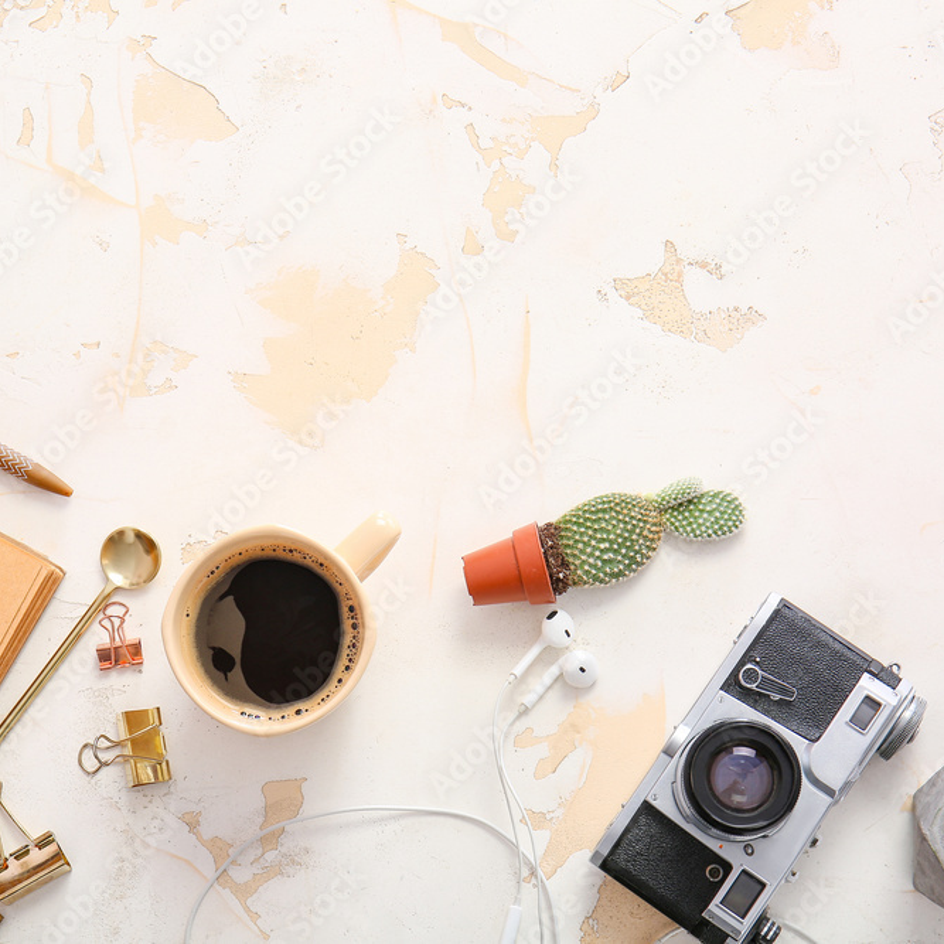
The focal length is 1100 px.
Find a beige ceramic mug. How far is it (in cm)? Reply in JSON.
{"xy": [275, 624], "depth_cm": 47.9}
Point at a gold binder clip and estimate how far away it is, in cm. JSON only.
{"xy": [21, 858], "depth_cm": 49.9}
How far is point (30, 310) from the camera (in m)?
0.52
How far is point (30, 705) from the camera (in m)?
0.51
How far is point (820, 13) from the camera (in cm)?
52.1
